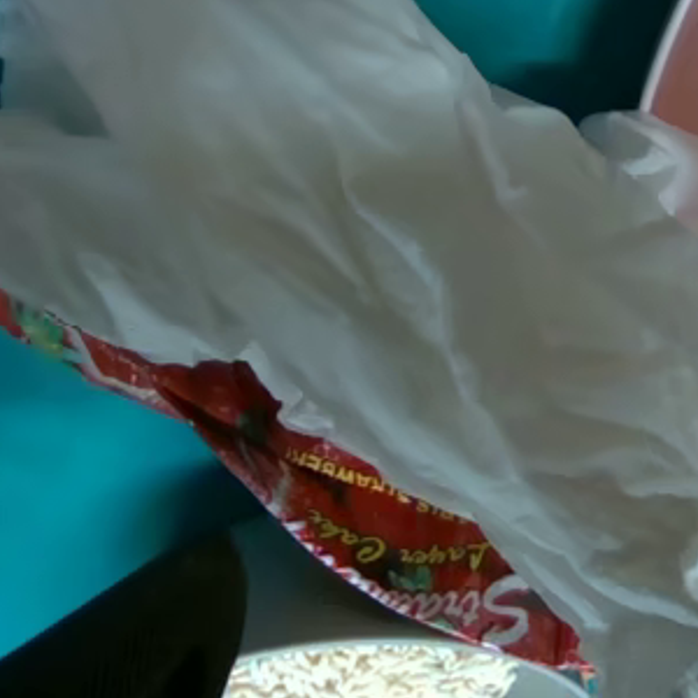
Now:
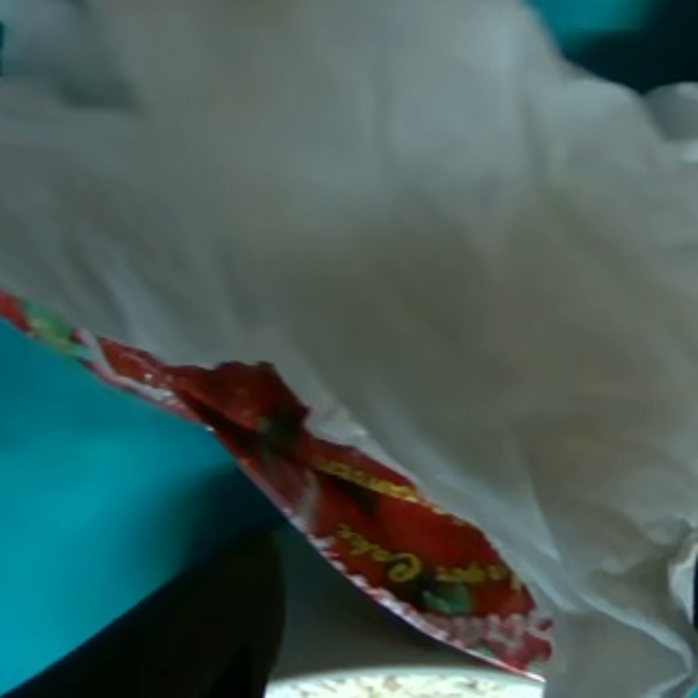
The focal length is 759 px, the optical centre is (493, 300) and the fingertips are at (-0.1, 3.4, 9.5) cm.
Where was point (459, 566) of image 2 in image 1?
[421, 548]
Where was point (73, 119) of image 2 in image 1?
[68, 147]
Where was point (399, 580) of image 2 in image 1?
[365, 560]
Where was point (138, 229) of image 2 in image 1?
[129, 244]
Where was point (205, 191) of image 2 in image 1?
[189, 210]
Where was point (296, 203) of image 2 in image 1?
[263, 218]
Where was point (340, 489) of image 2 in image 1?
[311, 479]
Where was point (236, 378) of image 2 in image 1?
[215, 376]
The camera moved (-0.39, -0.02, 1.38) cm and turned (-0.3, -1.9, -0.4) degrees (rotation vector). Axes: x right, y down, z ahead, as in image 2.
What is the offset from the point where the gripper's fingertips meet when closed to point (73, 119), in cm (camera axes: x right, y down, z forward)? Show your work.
In image 1: (68, 147)
Lens distortion: small
Corrected for the turn = (68, 147) rotated by (0.3, 1.9, 0.4) degrees = (101, 143)
Parallax in x = 101 - 73 = 28 px
Pixels from centre = 101 - 493 = -392 px
Depth = (focal length * move right - pixels from centre * move ahead) / parallax = (759 * (-0.39) - (-392) * 1.38) / 28 = (-296.01 - (-540.96)) / 28 = 244.95 / 28 = 8.7 cm
Right of the camera = (x - centre x) * depth / focal length = (73 - 493) * 8.7 / 759 = -4.8 cm
Down from the camera = (y - centre y) * depth / focal length = (119 - 300) * 8.7 / 759 = -2.1 cm
Offset = (right, down, depth) - fingertips = (-4.8, -2.1, 8.7) - (-0.1, 3.4, 9.5) = (-4.7, -5.5, -0.8) cm
Would the fingertips close on that exact spot? no
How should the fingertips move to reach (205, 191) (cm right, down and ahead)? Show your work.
In image 1: (189, 210)
Lens distortion: small
Corrected for the turn = (189, 210) rotated by (0.3, 1.9, 0.4) degrees = (218, 205)
Parallax in y = 205 - 191 = 14 px
Pixels from centre = 205 - 300 = -95 px
Depth = (focal length * move down - pixels from centre * move ahead) / parallax = (759 * (-0.02) - (-95) * 1.38) / 14 = (-15.18 - (-131.1)) / 14 = 115.92 / 14 = 8.3 cm
Right of the camera = (x - centre x) * depth / focal length = (205 - 493) * 8.3 / 759 = -3.1 cm
Down from the camera = (y - centre y) * depth / focal length = (191 - 300) * 8.3 / 759 = -1.2 cm
Offset = (right, down, depth) - fingertips = (-3.1, -1.2, 8.3) - (-0.1, 3.4, 9.5) = (-3.0, -4.6, -1.2) cm
Would the fingertips close on that exact spot? no
